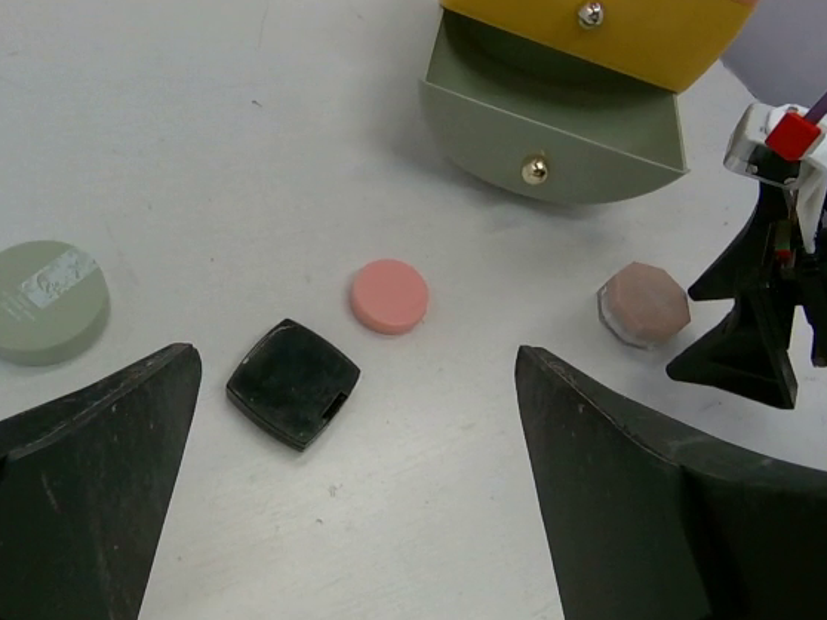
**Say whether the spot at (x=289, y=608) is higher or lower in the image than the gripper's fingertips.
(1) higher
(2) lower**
2

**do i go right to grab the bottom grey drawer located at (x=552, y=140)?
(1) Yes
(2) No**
1

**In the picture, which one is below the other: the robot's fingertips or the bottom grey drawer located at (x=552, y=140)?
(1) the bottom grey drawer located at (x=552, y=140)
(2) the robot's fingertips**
2

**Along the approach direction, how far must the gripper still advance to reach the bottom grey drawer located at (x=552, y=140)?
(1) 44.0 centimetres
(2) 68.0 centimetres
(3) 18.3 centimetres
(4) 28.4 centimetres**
4

